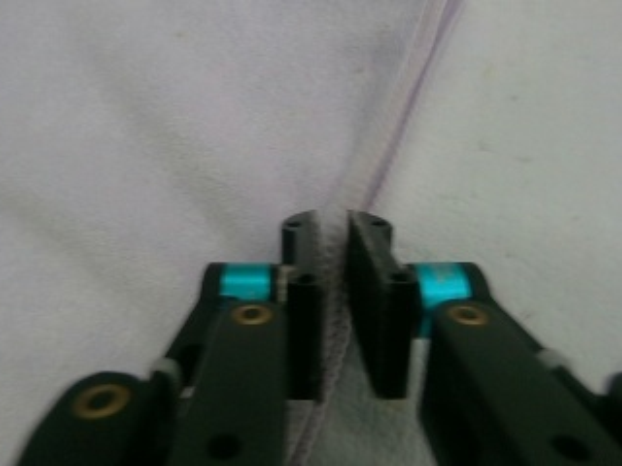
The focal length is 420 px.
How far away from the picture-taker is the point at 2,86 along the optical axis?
16.2 cm

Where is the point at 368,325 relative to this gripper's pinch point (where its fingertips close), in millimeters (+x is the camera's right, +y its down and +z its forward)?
(8, 11, -31)

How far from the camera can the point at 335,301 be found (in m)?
0.09

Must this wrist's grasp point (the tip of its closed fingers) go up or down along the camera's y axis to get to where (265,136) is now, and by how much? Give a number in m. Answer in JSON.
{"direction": "up", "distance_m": 0.038}

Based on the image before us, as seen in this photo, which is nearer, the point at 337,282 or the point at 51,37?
the point at 337,282

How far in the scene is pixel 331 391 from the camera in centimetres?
8.7

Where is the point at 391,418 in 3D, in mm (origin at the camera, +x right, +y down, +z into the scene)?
(18, 42, 96)

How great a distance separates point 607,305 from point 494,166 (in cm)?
4.6

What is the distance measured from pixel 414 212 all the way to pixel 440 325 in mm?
56

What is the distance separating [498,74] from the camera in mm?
140

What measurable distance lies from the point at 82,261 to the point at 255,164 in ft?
0.20

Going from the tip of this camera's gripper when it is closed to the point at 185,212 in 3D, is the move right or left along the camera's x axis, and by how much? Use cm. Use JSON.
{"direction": "left", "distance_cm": 4.1}

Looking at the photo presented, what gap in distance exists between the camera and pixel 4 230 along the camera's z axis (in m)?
0.13

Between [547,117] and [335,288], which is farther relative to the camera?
[547,117]

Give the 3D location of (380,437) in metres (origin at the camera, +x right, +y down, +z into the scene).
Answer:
(0.015, 0.046, 0.095)

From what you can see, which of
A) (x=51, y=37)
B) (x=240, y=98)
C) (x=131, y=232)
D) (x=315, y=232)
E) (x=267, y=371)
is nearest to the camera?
(x=267, y=371)

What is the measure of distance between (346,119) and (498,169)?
0.05 meters

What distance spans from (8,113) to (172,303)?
109 millimetres

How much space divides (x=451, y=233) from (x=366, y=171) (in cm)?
3.0

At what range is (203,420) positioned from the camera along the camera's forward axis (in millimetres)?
49

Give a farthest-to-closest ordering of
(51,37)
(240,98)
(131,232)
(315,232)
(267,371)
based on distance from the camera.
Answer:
(51,37)
(240,98)
(131,232)
(315,232)
(267,371)

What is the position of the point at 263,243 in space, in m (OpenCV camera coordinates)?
(-0.013, 0.003, 0.110)

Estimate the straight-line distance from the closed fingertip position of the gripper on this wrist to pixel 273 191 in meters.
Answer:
0.03

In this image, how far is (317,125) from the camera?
0.14 m

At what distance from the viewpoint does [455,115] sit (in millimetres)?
134

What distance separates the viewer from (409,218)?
4.70 inches

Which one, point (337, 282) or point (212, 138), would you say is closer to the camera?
point (337, 282)
